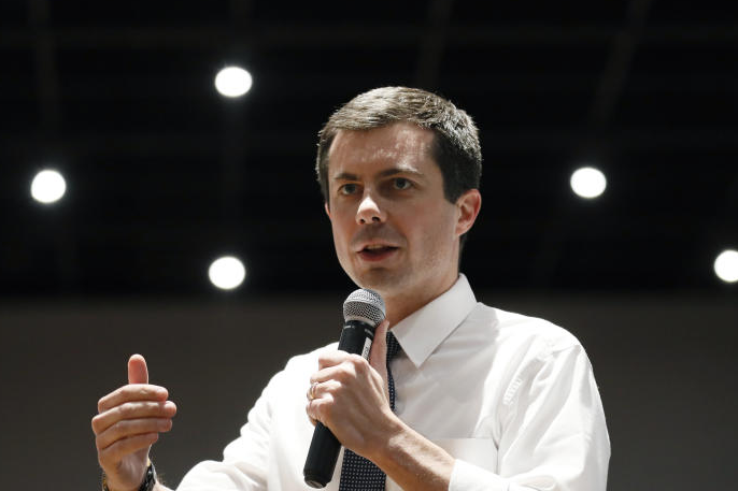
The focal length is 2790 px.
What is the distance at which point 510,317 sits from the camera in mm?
5090

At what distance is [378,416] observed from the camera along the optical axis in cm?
414

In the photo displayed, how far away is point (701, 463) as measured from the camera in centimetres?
2303

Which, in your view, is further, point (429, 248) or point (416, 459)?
point (429, 248)

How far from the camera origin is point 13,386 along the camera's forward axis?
75.5 feet

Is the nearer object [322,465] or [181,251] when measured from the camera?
[322,465]

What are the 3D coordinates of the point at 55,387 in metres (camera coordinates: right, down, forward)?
(-2.58, 1.17, 23.03)

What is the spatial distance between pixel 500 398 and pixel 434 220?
511 mm

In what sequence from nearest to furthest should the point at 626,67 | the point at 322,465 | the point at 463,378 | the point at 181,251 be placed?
the point at 322,465 → the point at 463,378 → the point at 626,67 → the point at 181,251

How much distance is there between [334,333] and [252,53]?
6.07m

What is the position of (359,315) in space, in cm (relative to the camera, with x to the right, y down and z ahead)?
(-2, 12, 469)

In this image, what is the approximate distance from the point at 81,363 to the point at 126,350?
15.2 inches

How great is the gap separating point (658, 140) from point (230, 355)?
18.4ft

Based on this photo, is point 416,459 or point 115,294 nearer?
point 416,459

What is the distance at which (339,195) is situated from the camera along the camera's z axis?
5.17 m

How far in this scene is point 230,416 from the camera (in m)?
23.0

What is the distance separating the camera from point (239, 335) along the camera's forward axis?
76.9 ft

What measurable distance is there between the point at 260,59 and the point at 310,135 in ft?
5.12

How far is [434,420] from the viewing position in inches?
186

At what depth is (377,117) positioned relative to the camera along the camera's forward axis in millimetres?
5143

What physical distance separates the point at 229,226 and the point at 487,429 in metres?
16.5

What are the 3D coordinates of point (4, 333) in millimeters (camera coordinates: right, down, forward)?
(-3032, 735, 23304)

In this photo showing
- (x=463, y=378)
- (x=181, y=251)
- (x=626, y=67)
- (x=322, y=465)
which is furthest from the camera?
(x=181, y=251)
